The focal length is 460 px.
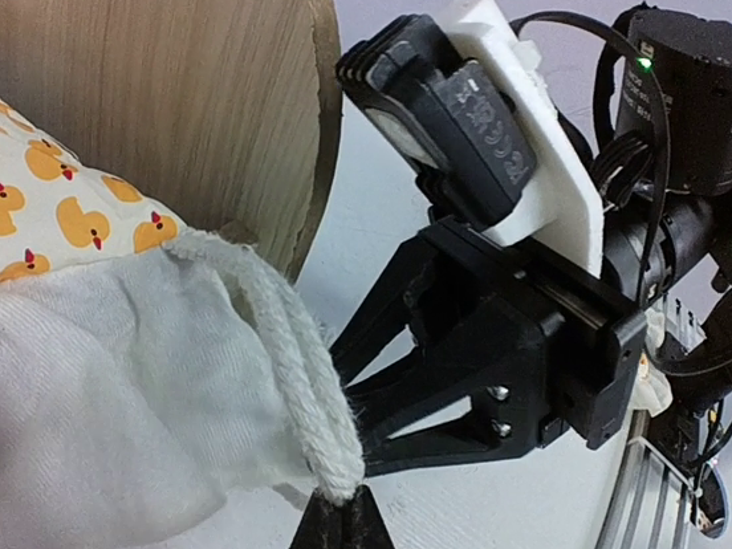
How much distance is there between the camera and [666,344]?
44.5 centimetres

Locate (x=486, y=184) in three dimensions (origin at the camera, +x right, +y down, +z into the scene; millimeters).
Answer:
(29, -21, 105)

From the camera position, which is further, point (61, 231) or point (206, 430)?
point (206, 430)

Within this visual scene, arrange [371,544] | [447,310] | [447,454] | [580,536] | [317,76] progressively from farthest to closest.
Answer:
[580,536] > [447,310] > [447,454] > [317,76] > [371,544]

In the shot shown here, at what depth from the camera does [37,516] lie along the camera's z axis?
0.079m

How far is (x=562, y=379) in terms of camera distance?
13.0cm

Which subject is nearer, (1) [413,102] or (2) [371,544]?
(2) [371,544]

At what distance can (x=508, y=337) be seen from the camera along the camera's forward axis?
0.398ft

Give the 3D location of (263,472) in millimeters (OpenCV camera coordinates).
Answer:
(-36, 70, 146)

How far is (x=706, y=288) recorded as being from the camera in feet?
1.655

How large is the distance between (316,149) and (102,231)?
69mm

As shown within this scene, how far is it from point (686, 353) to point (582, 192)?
1.585 ft

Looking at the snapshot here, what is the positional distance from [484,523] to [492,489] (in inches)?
0.98

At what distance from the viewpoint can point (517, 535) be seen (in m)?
0.246

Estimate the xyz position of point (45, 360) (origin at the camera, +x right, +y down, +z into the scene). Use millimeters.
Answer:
(-76, 21, 88)

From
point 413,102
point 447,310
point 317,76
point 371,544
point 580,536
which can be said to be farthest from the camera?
point 580,536

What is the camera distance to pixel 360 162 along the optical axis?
476mm

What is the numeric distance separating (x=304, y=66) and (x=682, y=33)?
5.21 inches

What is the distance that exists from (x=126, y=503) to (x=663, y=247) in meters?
0.205

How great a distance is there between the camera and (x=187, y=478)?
11.9cm

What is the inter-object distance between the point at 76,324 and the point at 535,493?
0.963 feet

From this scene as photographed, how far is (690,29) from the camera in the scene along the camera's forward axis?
0.119 metres

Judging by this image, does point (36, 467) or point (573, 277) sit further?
point (573, 277)
